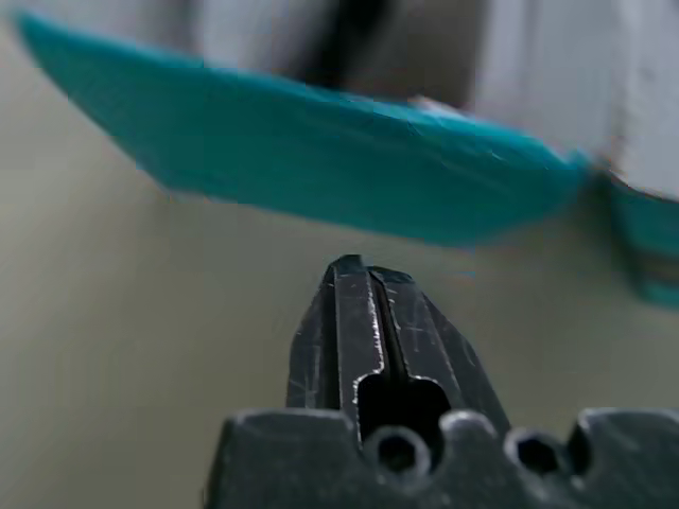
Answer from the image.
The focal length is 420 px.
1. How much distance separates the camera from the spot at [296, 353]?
6.5 cm
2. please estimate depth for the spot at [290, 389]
6.0 cm
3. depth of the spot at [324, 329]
6.8 cm
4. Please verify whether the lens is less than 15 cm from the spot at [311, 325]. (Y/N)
Y
